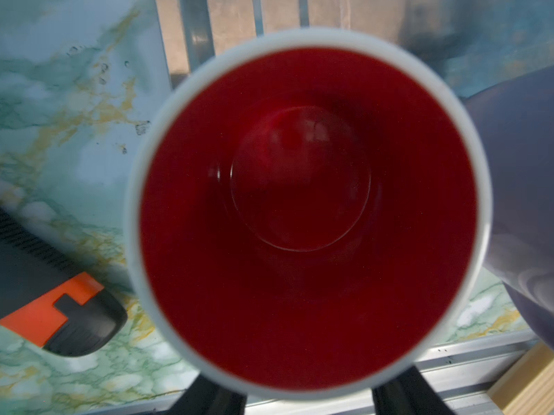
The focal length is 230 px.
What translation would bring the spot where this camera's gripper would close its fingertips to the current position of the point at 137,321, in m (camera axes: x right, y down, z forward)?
(-0.095, 0.019, 0.058)

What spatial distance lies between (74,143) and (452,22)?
210mm

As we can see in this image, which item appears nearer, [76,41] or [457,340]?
[76,41]

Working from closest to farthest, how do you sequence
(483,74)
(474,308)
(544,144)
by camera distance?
(544,144) < (483,74) < (474,308)

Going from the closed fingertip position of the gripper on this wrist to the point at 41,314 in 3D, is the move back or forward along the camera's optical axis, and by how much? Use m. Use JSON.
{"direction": "forward", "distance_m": 0.031}

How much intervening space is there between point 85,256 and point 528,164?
20.4 cm

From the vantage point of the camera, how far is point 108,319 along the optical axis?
0.133 meters

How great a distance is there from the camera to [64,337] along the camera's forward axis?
13.1 centimetres

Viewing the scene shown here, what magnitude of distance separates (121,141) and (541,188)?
0.581 ft

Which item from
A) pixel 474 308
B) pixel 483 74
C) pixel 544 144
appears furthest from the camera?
pixel 474 308

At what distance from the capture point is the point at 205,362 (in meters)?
0.059

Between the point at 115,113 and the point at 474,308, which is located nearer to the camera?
the point at 115,113

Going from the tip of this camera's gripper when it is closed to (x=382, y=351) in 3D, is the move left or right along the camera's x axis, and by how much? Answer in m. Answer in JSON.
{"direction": "right", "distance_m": 0.017}

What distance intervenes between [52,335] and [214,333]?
114mm

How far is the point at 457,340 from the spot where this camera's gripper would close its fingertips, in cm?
14.4

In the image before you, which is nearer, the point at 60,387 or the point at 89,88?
the point at 89,88

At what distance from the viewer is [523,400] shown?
15.3 cm

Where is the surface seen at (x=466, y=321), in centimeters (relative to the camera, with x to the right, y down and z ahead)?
(13.8, 7.8, 15.7)

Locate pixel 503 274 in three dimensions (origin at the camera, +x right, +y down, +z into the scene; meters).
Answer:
(0.086, 0.024, 0.079)

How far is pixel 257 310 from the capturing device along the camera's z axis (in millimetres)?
82

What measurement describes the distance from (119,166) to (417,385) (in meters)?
0.158

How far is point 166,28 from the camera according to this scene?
0.116 m

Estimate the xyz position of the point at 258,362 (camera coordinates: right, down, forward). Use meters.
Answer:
(-0.004, 0.038, 0.065)

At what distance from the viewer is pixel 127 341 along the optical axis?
15.9 cm

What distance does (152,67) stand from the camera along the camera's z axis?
0.123m

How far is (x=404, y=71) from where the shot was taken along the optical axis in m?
0.045

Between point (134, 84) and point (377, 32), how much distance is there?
0.129 metres
